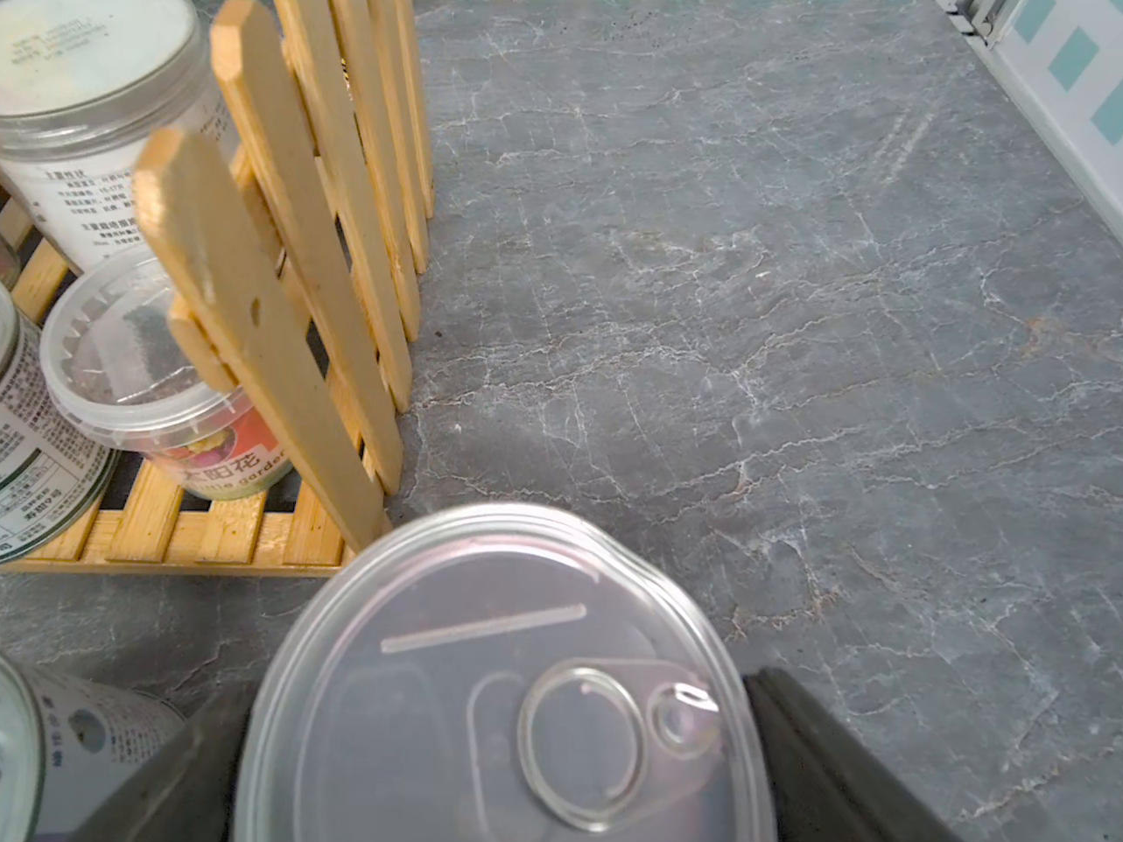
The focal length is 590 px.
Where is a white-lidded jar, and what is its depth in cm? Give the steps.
Pixel: (76, 65)
Edges: (1, 173), (195, 11)
Apparent size = sqrt((195 - 1)^2 + (173 - 11)^2) = 253 px
Actual size ≈ 8.4 cm
Depth = focal length * actual size / apparent size = 590 * 8.4 / 253 = 19.6 cm
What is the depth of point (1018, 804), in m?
0.19
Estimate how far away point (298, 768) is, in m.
0.08
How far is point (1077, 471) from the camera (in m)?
0.25
